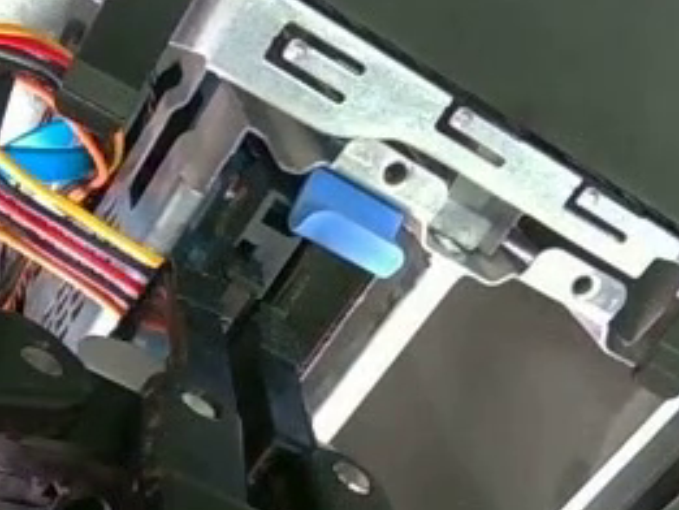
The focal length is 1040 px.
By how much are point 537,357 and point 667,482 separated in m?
0.058

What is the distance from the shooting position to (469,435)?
234 mm

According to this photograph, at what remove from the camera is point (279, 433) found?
0.439 feet

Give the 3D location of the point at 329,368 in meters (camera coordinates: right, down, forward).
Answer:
(-0.002, 0.019, 0.170)

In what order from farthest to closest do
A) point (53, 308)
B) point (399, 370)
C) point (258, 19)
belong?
point (399, 370) > point (53, 308) > point (258, 19)

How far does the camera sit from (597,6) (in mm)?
132

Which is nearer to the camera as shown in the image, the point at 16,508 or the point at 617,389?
the point at 16,508

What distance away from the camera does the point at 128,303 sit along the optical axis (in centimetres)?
15.7

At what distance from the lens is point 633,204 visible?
0.151 metres

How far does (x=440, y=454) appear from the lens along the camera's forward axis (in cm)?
24.1

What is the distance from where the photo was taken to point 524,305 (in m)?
0.244

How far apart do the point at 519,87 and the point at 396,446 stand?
0.146 m

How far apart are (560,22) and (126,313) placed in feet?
0.238

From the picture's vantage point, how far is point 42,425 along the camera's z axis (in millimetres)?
108

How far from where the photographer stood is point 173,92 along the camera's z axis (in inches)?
7.95

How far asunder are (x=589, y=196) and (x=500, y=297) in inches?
4.26

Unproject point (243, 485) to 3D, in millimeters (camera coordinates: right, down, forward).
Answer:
(-10, 25, 109)

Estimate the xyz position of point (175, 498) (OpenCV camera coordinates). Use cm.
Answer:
(-1.5, 2.3, 9.4)

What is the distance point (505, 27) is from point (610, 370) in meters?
0.083

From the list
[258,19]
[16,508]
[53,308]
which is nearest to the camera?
[16,508]

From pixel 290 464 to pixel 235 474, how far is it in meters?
0.023

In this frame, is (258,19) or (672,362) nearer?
(258,19)

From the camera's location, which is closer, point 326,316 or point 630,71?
point 630,71
